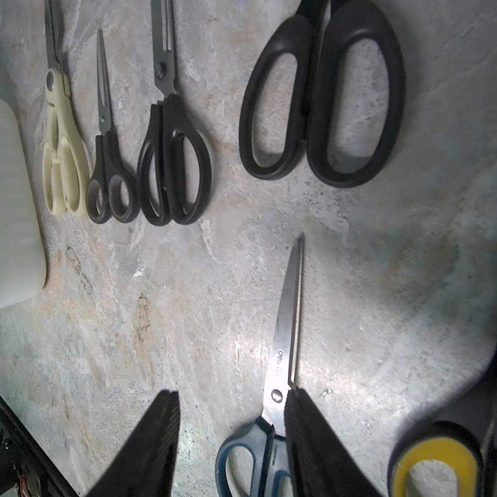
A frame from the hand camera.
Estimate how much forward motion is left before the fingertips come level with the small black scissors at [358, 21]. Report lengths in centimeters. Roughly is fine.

Roughly 7 centimeters ahead of the tips.

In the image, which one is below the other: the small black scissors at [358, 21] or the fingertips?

In the image, the fingertips are below the small black scissors at [358, 21].

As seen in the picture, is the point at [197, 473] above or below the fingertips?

The point at [197, 473] appears below the fingertips in the picture.

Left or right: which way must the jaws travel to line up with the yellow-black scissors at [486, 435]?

Confirmed: right.

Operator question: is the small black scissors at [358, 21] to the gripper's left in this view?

Nope.

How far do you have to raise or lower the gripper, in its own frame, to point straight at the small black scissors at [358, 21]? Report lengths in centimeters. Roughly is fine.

Move 11 centimeters up.

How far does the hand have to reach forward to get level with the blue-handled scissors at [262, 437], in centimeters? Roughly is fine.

Looks like 3 centimeters.

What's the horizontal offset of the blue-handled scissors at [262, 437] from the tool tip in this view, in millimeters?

That's 19 millimeters right.

